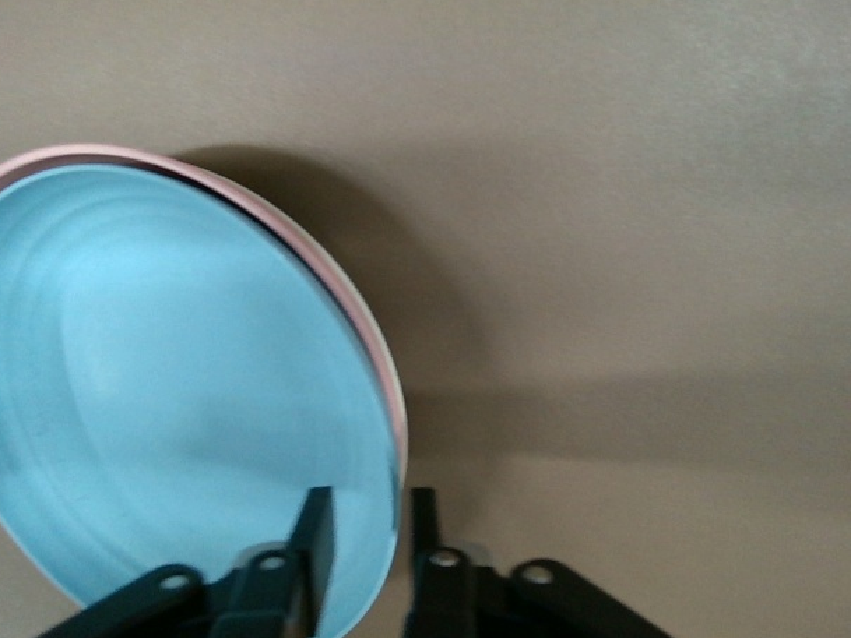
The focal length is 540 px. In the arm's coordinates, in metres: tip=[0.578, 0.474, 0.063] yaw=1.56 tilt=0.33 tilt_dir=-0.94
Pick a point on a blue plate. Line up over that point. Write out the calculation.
Blue plate: at (162, 377)
Where the gripper would land: (422, 411)
Offset right in the image: about -0.110 m
Offset up in the image: about 0.013 m
Image right, in the arm's axes = (cos(yaw), sin(yaw)) = (cos(1.56), sin(1.56)) = (0.011, 1.000)
Image up, in the arm's axes = (-sin(yaw), cos(yaw)) = (-1.000, 0.011)
Move = offset right * image right + offset up * image up = -0.110 * (0.011, 1.000) + 0.013 * (-1.000, 0.011) = (-0.014, -0.110) m
Target = tip + move = (0.578, 0.474) + (-0.014, -0.110) = (0.564, 0.364) m
Length of the move = sqrt((-0.014)^2 + (-0.110)^2) = 0.111 m
Lined up to begin with (within 0.02 m)? 0.111 >= 0.02, so no
